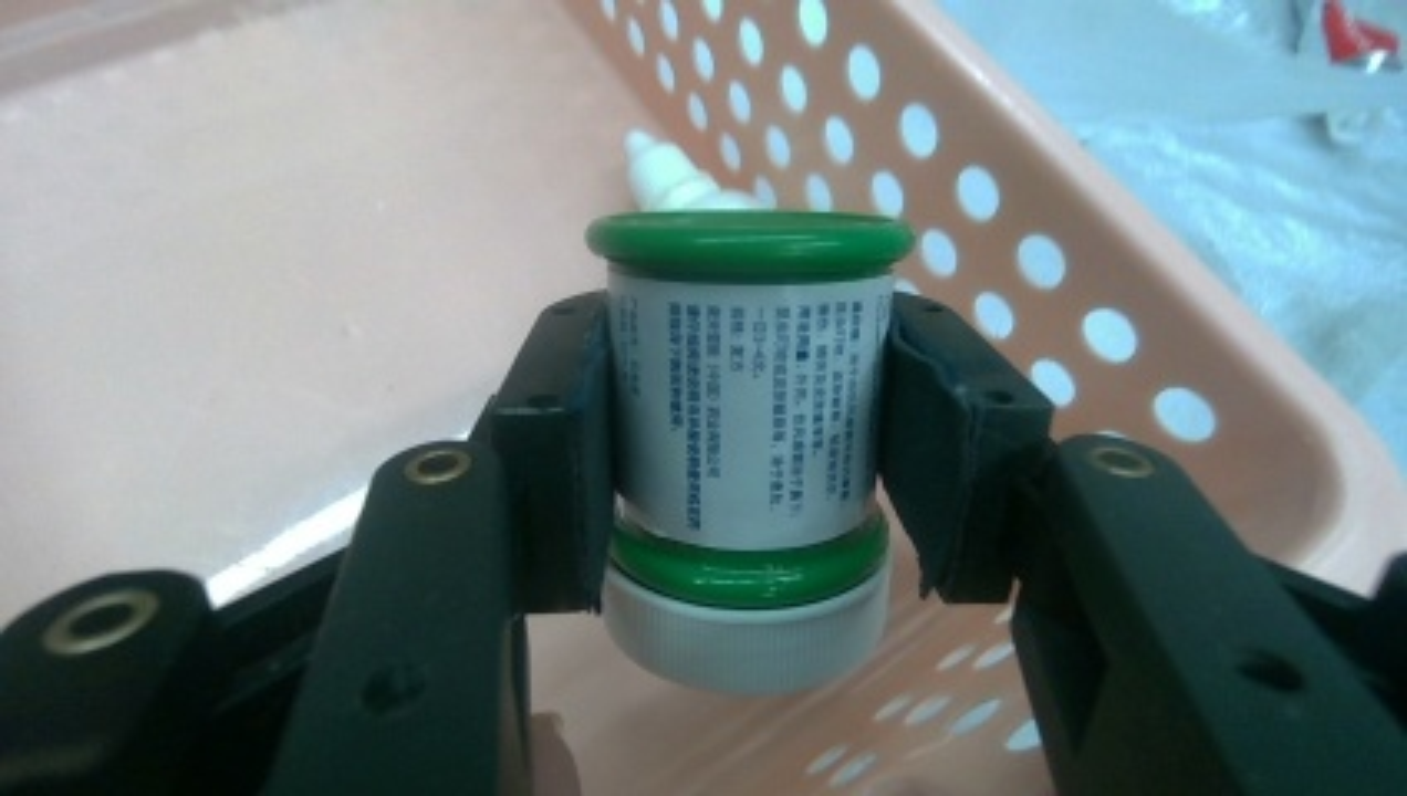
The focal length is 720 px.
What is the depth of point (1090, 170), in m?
0.101
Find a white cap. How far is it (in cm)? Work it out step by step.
Pixel: (731, 651)
Edge pixels: (612, 631), (884, 621)
Apparent span = sqrt((884 - 612)^2 + (631 - 621)^2) = 272 px
True span ≈ 3.7 cm
Depth = focal length * true span / apparent span = 720 * 3.7 / 272 = 9.8 cm
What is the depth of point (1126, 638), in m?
0.057
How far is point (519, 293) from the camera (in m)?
0.178
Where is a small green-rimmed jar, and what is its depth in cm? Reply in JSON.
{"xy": [748, 290], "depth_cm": 8.3}
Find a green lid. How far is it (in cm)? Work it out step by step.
Pixel: (758, 247)
Edge pixels: (592, 245), (910, 245)
Apparent span = 910 - 592 = 318 px
True span ≈ 3.9 cm
Depth = focal length * true span / apparent span = 720 * 3.9 / 318 = 8.8 cm
